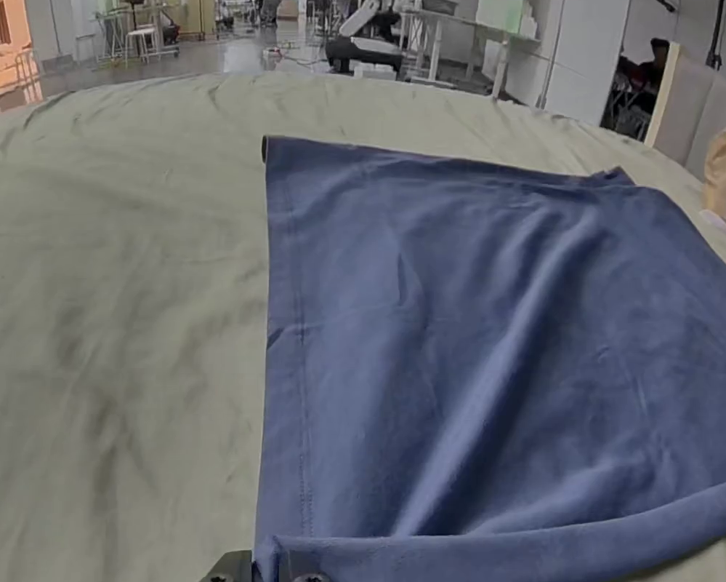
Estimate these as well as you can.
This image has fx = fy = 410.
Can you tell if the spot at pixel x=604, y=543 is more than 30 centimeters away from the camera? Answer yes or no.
No.

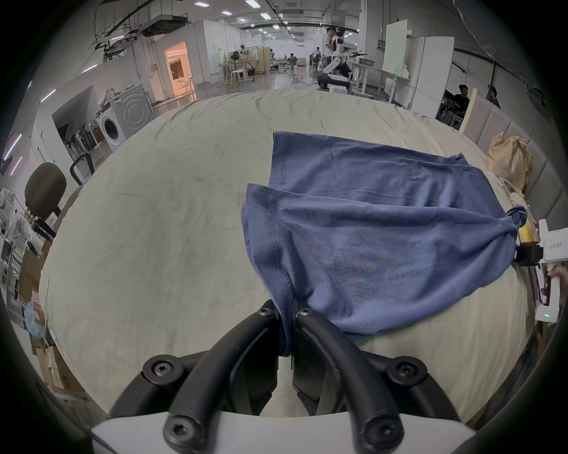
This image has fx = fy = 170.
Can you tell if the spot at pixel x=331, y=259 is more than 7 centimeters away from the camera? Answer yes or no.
Yes.

